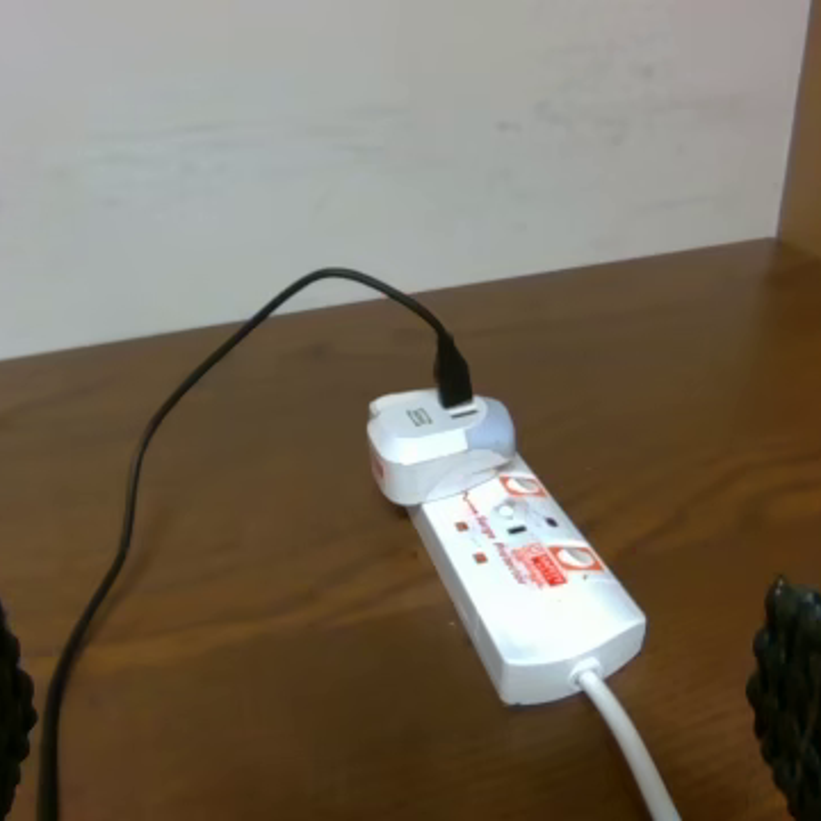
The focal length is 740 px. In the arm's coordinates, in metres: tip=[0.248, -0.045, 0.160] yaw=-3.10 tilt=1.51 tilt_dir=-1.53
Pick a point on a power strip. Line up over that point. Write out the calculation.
Power strip: pixel (550, 614)
Spot straight below the gripper: below the picture
Gap right in the picture ≈ 0.056 m
Gap up in the picture ≈ 0.147 m
Picture right, in the arm's axes = (cos(yaw), sin(yaw)) = (cos(-3.10), sin(-3.10)) = (-0.999, -0.042)
Picture up, in the arm's axes = (-sin(yaw), cos(yaw)) = (0.042, -0.999)
Move = gap right × picture right + gap up × picture up = 0.056 × (-0.999, -0.042) + 0.147 × (0.042, -0.999) = (-0.050, -0.149) m
Target = tip + move = (0.248, -0.045) + (-0.050, -0.149) = (0.198, -0.194) m
Length of the move = √((-0.050)² + (-0.149)²) = 0.157 m
Lined up before the move (within 0.02 m)? 0.157 ≥ 0.02, so no
